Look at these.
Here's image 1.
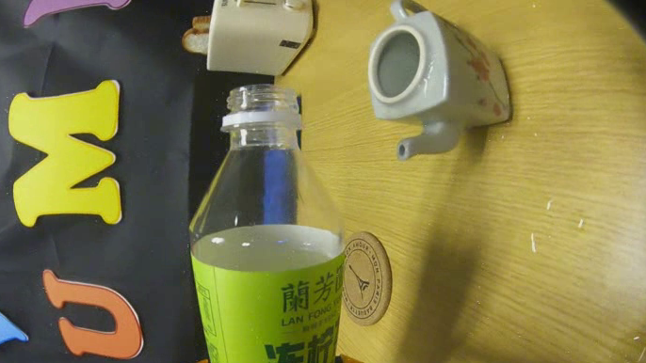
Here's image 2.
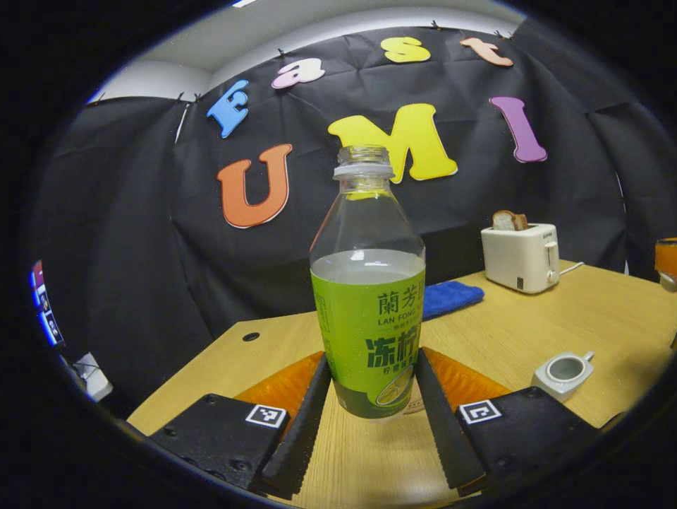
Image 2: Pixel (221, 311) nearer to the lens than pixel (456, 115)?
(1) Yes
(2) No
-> 2
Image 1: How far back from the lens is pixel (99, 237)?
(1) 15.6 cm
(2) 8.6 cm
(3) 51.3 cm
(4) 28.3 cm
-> 3
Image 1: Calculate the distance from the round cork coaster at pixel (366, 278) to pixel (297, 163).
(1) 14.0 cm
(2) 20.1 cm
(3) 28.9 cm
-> 2
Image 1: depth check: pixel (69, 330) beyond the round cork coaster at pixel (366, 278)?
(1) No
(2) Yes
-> 2
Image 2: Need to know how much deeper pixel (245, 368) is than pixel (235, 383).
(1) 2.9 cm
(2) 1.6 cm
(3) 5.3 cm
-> 3
